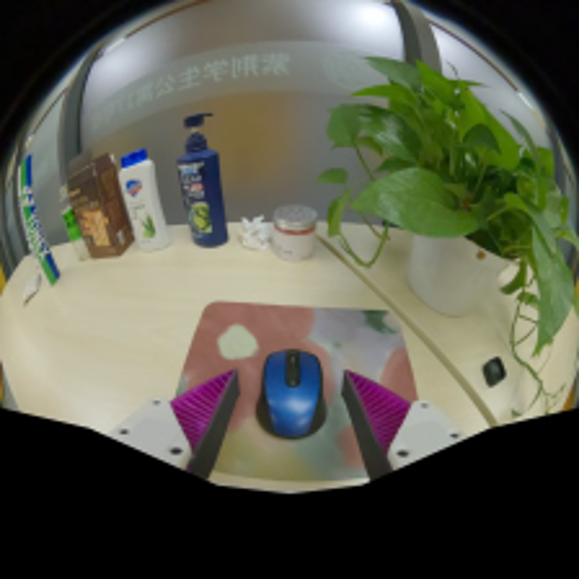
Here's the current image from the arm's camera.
**How much distance separates the camera from the point at [213, 345]?
Options: 21 in | 4 in | 10 in**
10 in

**What is the depth value of the point at [174, 339]?
Options: 6 in | 4 in | 10 in**
10 in

**Can you tell how far the point at [254, 425] is from the camera?
Options: 3 in | 12 in | 7 in | 4 in**
7 in

